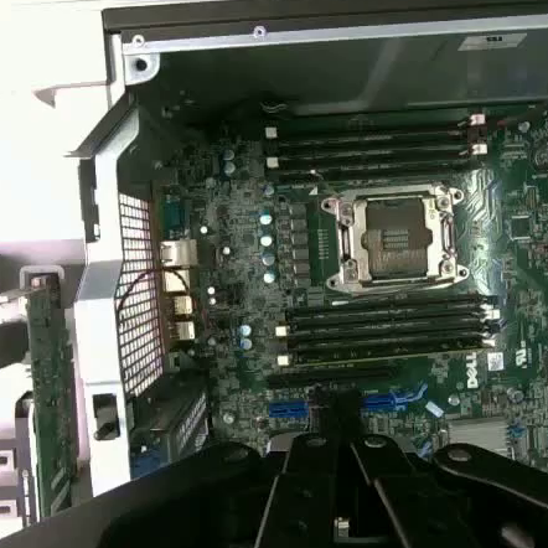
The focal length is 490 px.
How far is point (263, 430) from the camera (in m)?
0.352
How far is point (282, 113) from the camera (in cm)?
33.5
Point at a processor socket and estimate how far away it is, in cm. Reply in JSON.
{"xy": [396, 231], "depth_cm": 34.5}
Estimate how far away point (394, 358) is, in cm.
35.0
